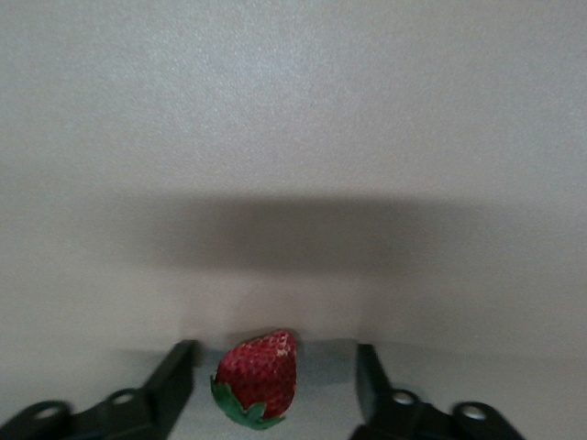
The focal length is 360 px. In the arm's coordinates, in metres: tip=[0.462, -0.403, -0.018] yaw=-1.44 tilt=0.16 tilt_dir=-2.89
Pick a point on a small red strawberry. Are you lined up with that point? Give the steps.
Small red strawberry: pixel (253, 384)
Spot straight below the gripper: (274, 358)
Gap right in the image ≈ -0.005 m
Gap up in the image ≈ 0.014 m (measured parallel to the ground, though from here the point appears below the landing spot)
Image right, in the arm's axes = (cos(yaw), sin(yaw)) = (cos(-1.44), sin(-1.44)) = (0.130, -0.991)
Image up, in the arm's axes = (-sin(yaw), cos(yaw)) = (0.991, 0.130)
Move = gap right × image right + gap up × image up = -0.005 × (0.130, -0.991) + 0.014 × (0.991, 0.130) = (0.013, 0.007) m
Goal = tip + move = (0.462, -0.403) + (0.013, 0.007) = (0.475, -0.396) m
Length of the move = √(0.013² + 0.007²) = 0.015 m
Lined up (within 0.02 m)? 0.015 < 0.02, so yes
